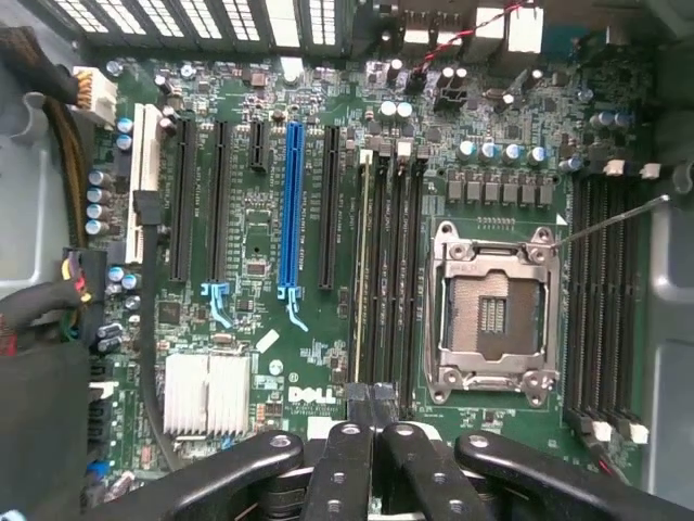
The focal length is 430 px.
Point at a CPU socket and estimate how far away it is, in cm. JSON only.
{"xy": [492, 292], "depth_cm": 24.3}
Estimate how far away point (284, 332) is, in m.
0.24
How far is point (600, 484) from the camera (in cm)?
8.4
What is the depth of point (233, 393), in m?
0.23
